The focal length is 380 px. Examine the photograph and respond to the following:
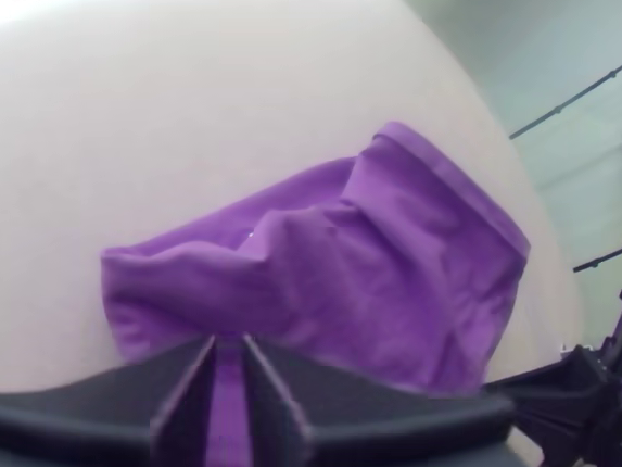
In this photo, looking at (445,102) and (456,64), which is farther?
(456,64)

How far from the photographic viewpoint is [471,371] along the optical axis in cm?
24.0

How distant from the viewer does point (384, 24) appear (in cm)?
46.8

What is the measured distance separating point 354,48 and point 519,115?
155.1cm

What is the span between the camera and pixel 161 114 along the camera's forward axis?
217 millimetres

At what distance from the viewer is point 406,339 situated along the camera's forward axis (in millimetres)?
229

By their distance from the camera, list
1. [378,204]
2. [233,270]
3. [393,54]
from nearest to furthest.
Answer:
[233,270] < [378,204] < [393,54]

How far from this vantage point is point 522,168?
1.935ft

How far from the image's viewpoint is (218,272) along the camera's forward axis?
0.550 feet

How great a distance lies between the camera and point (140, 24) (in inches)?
9.22

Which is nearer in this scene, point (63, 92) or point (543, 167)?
point (63, 92)

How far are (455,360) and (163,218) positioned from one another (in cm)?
21.3

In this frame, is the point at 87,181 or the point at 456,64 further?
the point at 456,64

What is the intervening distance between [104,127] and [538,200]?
674mm

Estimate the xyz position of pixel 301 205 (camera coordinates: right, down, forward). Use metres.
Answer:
(-0.006, -0.018, 0.242)

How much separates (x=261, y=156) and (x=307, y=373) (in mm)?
200

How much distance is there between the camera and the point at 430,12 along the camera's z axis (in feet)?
4.525

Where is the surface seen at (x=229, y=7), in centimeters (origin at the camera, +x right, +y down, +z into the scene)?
(-6.4, -21.1, 29.7)

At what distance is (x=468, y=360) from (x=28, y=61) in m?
0.364

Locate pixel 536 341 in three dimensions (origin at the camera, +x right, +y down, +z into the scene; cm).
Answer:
(31.2, 13.5, 42.3)

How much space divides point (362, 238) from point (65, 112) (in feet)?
0.662

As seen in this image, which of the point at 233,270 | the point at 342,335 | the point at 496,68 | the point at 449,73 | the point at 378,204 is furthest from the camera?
the point at 496,68

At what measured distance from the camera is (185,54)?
0.247 metres
